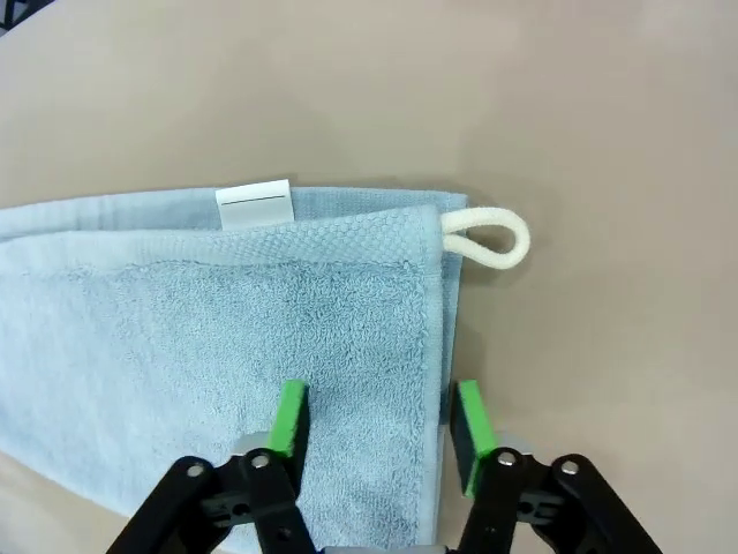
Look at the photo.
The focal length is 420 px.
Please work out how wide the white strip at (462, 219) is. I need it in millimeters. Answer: roughly 18 mm
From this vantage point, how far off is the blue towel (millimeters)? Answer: roughly 172 mm
